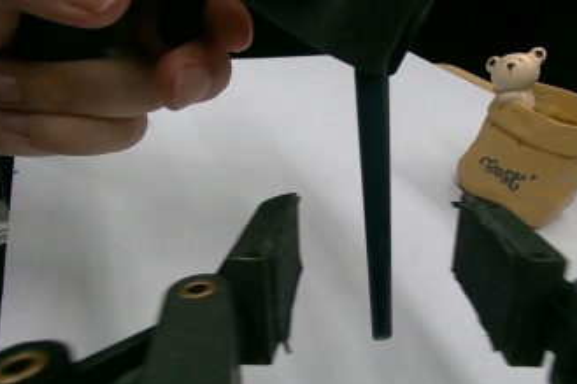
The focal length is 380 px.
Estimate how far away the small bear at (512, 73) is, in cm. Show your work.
Actual size ≈ 3.2 cm
Edge pixels: (485, 68), (537, 78)
Size in pixels = √((537 - 485)² + (78 - 68)²) = 53 px
Depth = focal length · actual size / size in pixels = 380 · 3.2 / 53 = 22.9 cm
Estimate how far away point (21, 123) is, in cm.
12.7
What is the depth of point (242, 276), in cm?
7.1
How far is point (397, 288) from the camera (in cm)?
20.5
